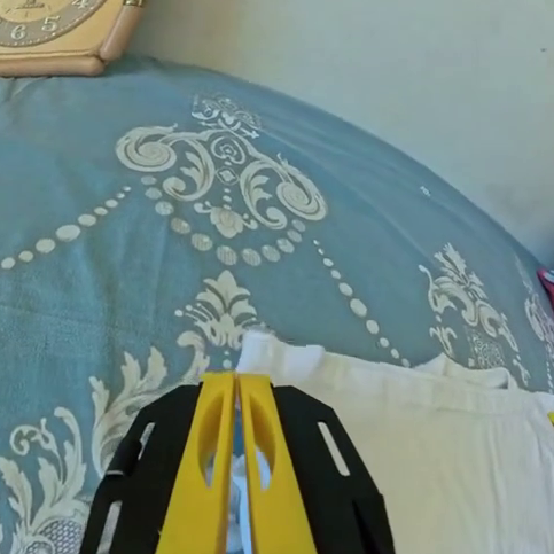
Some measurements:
- How far is the spot at pixel (x=139, y=260) from me, looking through this camera, in mm? Just the number.
= 254
- Is the camera more than 1000 millimeters away from the spot at pixel (x=193, y=135)? Reply YES or NO.
= NO
- If you measured straight from the spot at pixel (x=406, y=530) to the spot at pixel (x=301, y=241) with a ruler, what would you get, in mm? Just the number.
= 300
- what depth is the spot at pixel (x=160, y=309) at
Report lengths in mm. Just the number.
= 235
- Can you tell how much farther the camera is from the spot at pixel (x=2, y=162) than from the spot at pixel (x=78, y=441), in mm? Just the number.
= 117
- Would you say the spot at pixel (x=301, y=241) is behind the spot at pixel (x=406, y=530), depth-wise, from the camera's view? Reply YES or NO.
= YES
- Could you tell me how far apart the spot at pixel (x=78, y=441) and the spot at pixel (x=193, y=135) really are, in mm? Just the number.
= 381
